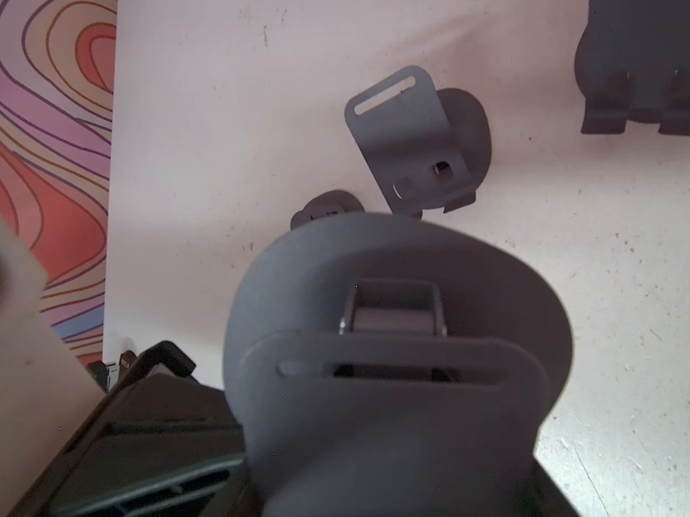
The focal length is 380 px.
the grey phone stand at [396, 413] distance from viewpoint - 7.4 cm
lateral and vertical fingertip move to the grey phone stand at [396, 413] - 0.1 cm to the right / 2.8 cm up
